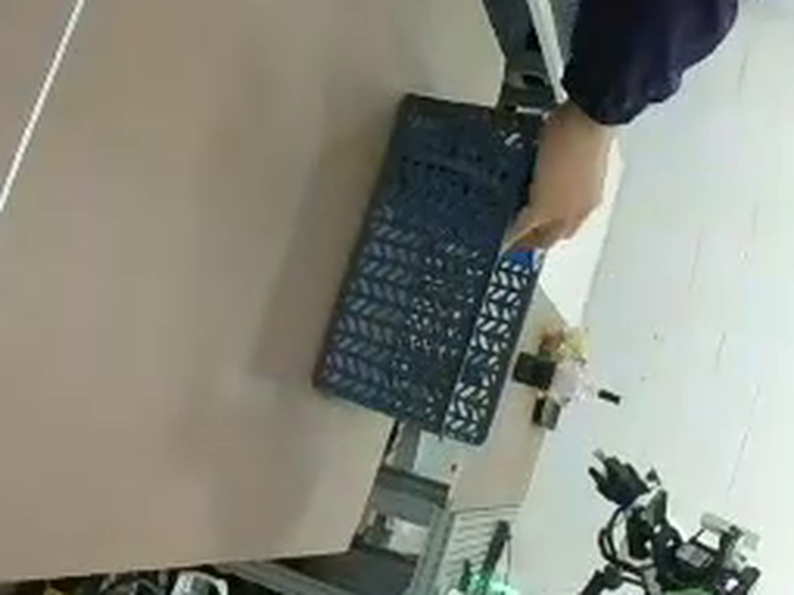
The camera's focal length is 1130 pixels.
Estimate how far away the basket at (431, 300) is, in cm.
92.9
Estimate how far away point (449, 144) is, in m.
0.936
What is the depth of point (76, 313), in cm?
59.9
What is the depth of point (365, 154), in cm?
92.6
